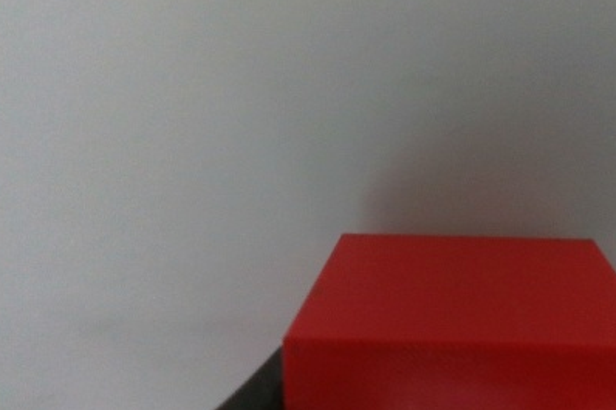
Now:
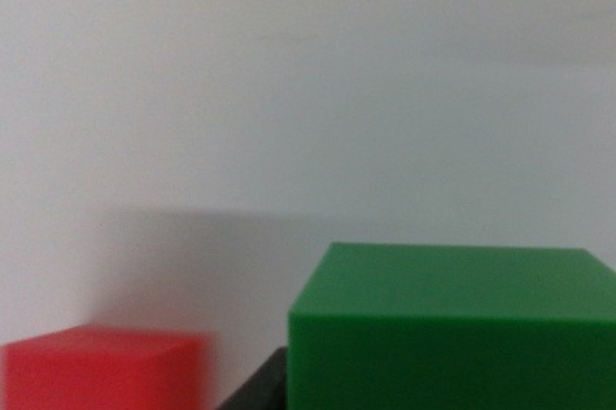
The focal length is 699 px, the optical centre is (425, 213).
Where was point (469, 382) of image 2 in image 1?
moved
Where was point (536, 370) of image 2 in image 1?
moved
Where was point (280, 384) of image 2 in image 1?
on the gripper
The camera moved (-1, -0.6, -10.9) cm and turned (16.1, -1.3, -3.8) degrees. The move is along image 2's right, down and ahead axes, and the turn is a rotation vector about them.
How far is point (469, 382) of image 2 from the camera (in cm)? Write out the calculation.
Same point in image 1: it moved, so can't triangulate
Estimated depth ≈ 10.9 cm
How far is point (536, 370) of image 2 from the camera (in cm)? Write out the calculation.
Same point in image 1: it moved, so can't triangulate
Estimated depth ≈ 11.0 cm
